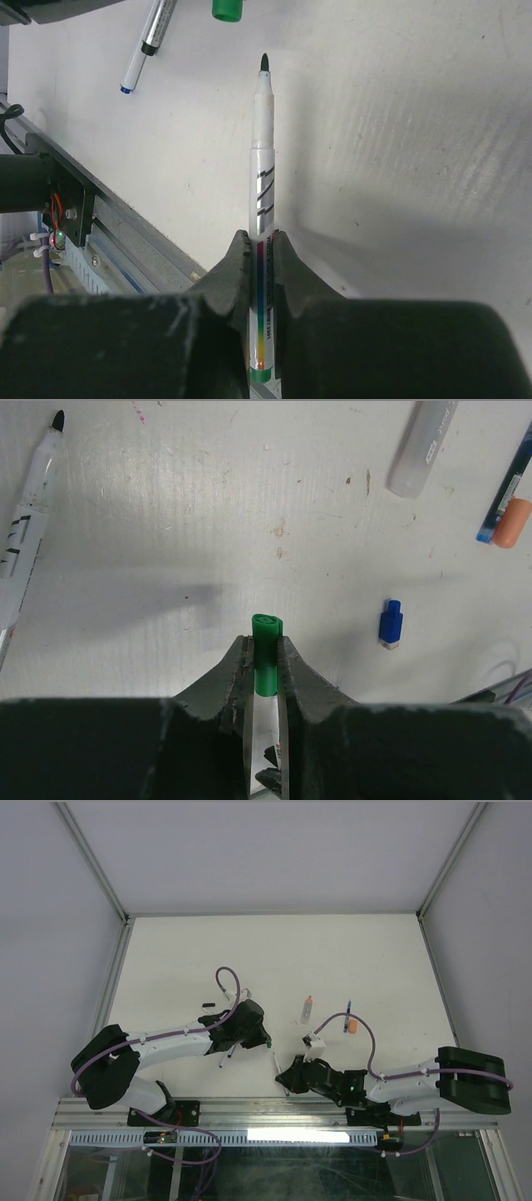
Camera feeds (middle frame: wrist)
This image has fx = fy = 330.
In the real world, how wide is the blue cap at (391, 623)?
About 17 mm.

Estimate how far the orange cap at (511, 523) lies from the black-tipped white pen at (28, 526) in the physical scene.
About 341 mm.

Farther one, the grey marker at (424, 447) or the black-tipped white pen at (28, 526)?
The grey marker.

